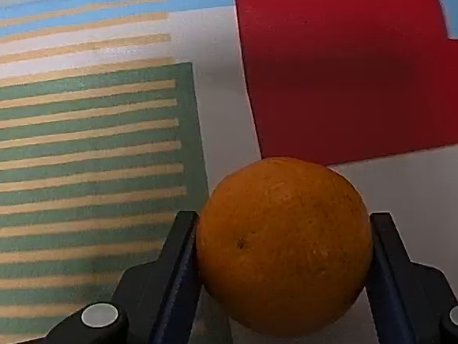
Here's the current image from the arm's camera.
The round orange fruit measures 3.9 cm across.
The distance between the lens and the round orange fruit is 9.3 cm.
